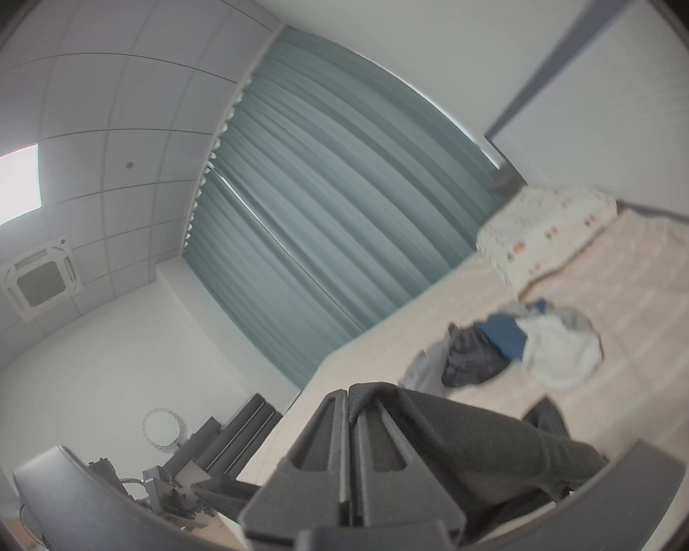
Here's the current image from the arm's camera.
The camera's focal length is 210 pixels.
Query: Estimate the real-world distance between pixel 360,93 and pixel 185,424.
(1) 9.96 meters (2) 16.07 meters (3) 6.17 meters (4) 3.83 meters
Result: (4)
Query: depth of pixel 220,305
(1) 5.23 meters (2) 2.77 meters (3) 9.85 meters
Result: (2)
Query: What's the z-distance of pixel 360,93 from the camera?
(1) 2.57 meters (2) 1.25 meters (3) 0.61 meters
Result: (2)
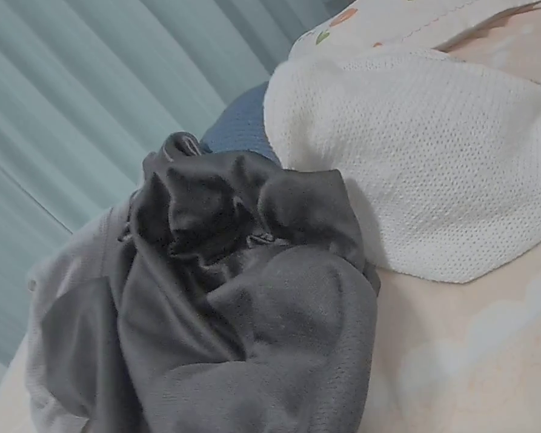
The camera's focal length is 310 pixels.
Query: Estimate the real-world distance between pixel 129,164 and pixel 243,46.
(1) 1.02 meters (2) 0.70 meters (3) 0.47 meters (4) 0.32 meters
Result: (2)
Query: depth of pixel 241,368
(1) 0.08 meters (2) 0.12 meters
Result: (2)
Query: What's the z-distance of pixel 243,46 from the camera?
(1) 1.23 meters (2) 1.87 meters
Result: (1)
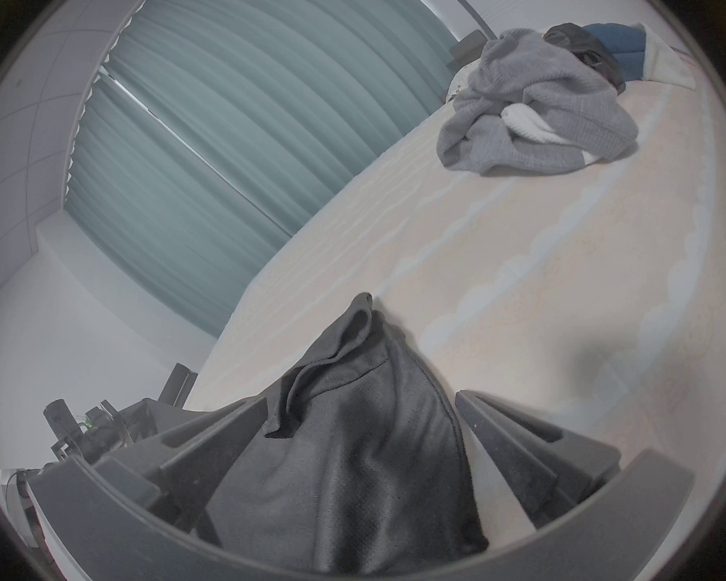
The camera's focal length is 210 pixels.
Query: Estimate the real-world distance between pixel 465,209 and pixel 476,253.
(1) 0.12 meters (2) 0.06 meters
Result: (2)
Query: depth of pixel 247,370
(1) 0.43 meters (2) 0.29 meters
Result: (2)
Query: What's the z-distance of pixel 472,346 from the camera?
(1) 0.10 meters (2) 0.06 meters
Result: (1)
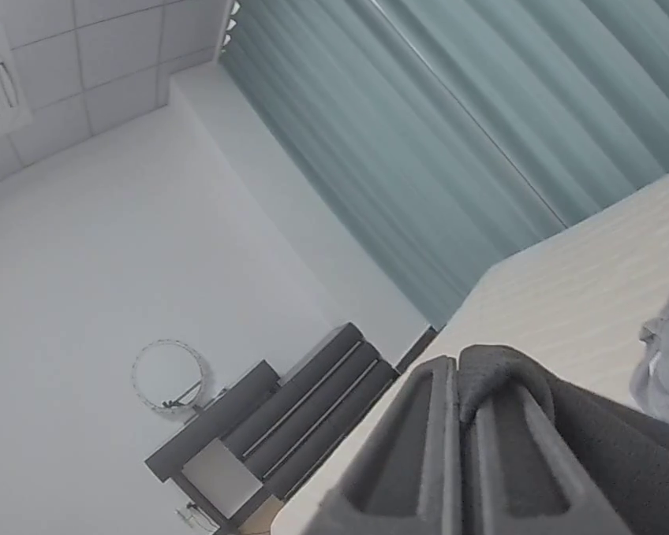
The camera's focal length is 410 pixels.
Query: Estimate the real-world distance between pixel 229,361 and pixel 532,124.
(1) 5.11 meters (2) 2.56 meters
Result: (2)
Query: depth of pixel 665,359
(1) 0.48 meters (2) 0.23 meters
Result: (1)
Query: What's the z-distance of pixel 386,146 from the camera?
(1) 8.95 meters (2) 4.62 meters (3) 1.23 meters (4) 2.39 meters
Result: (4)
